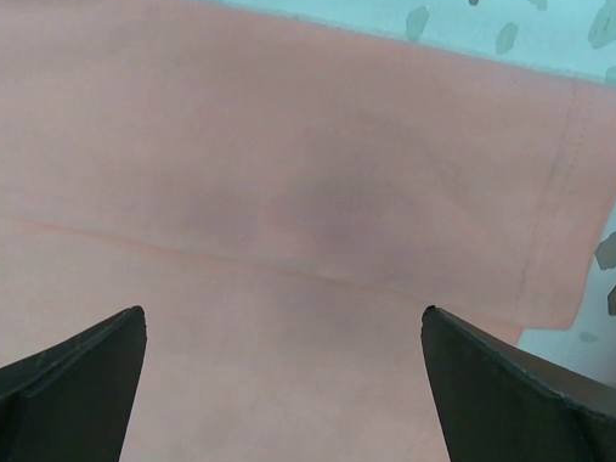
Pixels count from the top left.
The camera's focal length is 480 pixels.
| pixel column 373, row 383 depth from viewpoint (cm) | 24 |
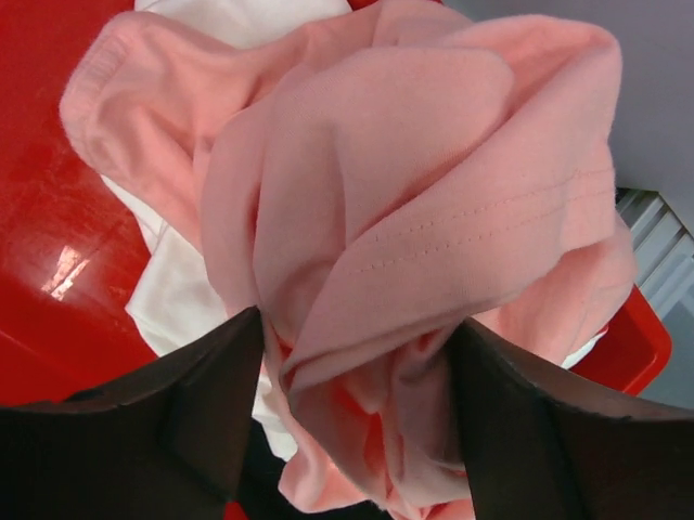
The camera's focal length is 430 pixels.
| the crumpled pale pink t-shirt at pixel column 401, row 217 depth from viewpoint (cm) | 11 |
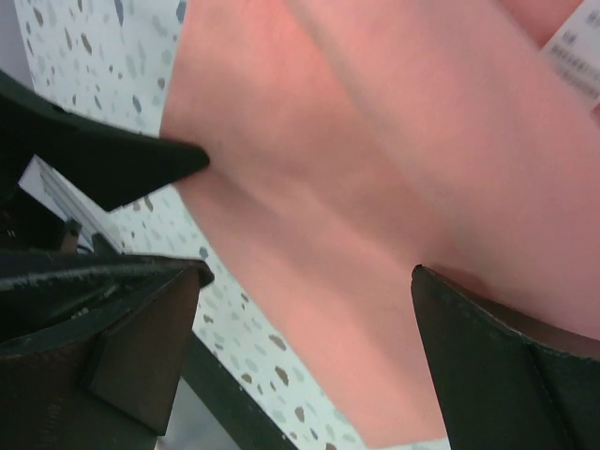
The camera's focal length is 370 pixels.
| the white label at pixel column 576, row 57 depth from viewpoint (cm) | 12 |
